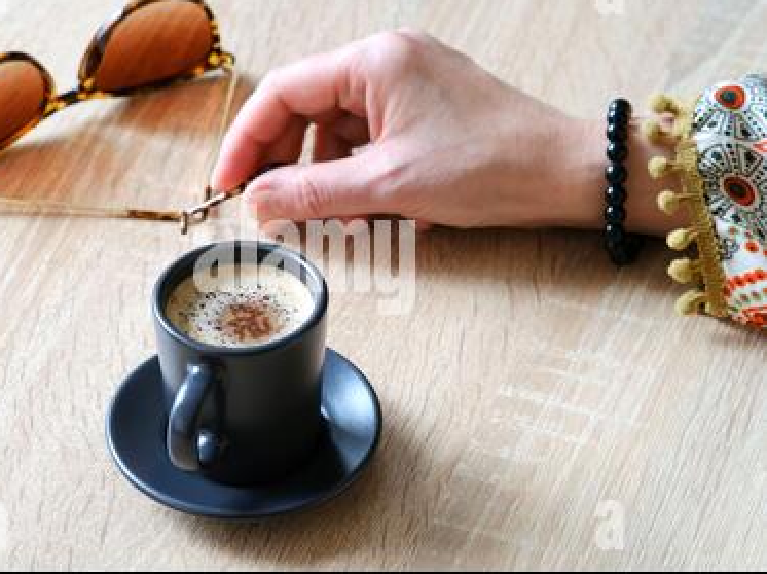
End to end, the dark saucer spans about 10.5 cm.
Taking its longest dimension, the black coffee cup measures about 9.1 cm.
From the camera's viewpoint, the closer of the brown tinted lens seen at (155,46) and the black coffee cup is the black coffee cup.
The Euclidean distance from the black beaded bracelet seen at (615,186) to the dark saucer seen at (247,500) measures 23.5 cm.
